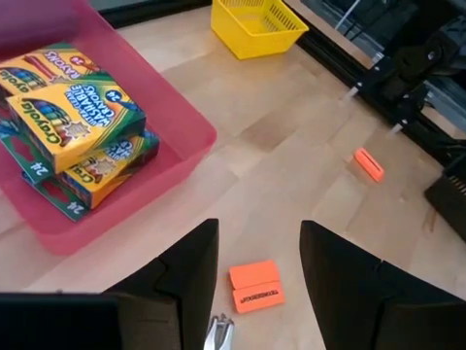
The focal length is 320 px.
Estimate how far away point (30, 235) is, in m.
0.269
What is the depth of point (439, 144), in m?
0.573
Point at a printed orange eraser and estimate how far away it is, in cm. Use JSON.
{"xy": [257, 297], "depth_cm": 30.2}
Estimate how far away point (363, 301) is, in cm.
6.4
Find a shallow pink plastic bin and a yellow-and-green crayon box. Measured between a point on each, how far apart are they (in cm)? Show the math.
Shallow pink plastic bin: pixel (65, 19), depth ≈ 37.2 cm
Yellow-and-green crayon box: pixel (78, 115), depth ≈ 28.7 cm
Offset in the image plane ≈ 14.3 cm
Depth offset = 37.2 − 28.7 = 8.5 cm
Total distance = √(offset in the image plane² + depth offset²) = √(14.3² + 8.5²) = 16.6 cm
